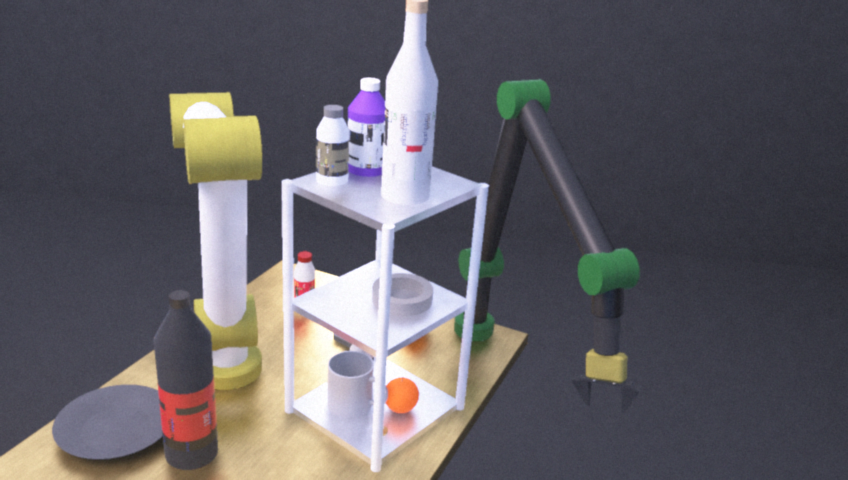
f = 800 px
> Report the depth value at the bottle at (186, 386).
around 4.1 ft
> Report the depth value at point (91, 402).
around 4.7 ft
> Report the depth value at the plate at (109, 422).
around 4.6 ft
